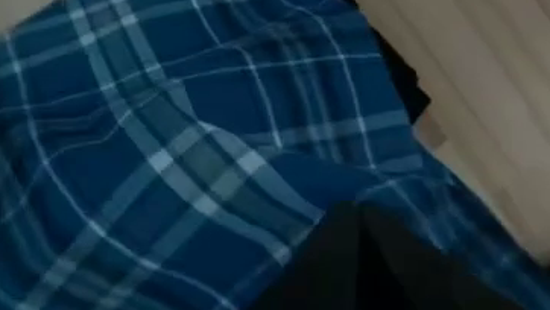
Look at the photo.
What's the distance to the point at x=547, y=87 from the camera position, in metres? 0.347
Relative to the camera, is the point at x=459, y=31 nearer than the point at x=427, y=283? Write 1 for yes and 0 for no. 0
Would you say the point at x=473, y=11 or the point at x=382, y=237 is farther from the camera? point at x=473, y=11
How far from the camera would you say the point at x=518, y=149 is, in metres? 0.348
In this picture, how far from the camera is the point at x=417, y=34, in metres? 0.352
